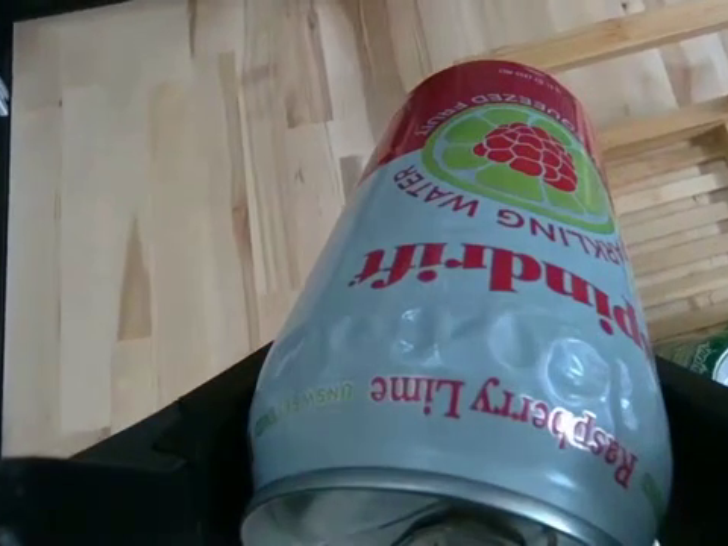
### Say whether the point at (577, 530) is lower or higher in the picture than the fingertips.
lower

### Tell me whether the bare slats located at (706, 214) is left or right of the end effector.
right

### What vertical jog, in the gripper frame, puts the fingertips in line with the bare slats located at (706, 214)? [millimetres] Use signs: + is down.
43

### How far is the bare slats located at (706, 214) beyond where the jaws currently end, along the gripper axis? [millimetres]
309

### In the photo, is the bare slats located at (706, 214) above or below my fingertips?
above

